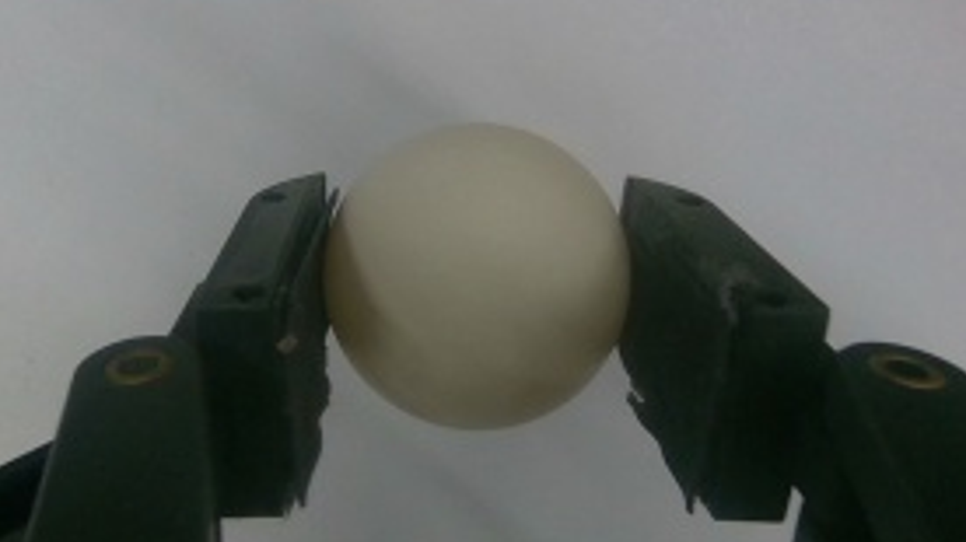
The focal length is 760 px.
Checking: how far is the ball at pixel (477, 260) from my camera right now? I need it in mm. 85 mm.
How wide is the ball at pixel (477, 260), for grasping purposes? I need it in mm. 36 mm.
